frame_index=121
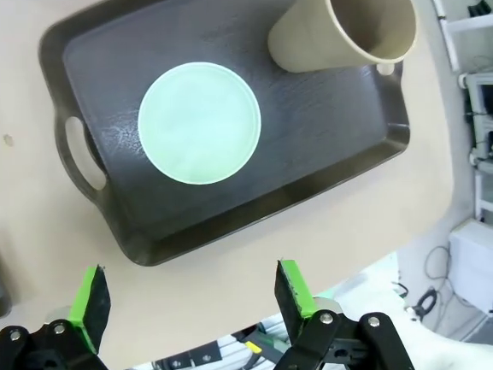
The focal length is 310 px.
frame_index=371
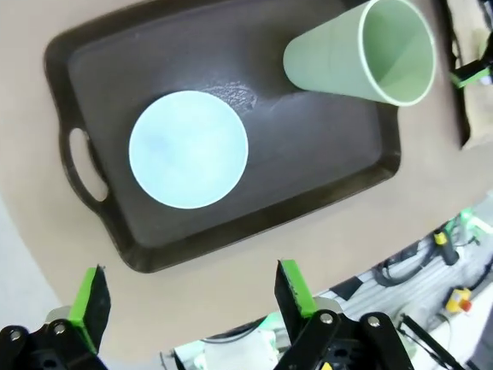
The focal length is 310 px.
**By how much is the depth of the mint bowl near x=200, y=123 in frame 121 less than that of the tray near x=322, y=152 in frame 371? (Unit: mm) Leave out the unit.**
90

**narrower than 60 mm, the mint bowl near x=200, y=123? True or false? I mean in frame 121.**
False

